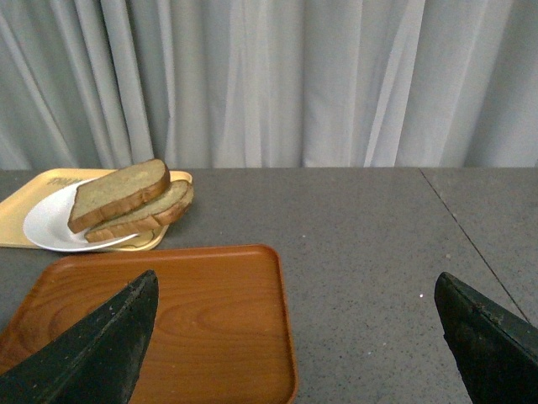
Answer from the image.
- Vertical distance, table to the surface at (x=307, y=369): 0 mm
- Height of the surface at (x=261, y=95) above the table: 147 mm
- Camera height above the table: 315 mm
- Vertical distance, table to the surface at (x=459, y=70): 194 mm
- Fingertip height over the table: 241 mm
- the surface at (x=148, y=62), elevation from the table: 205 mm
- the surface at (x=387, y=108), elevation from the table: 130 mm
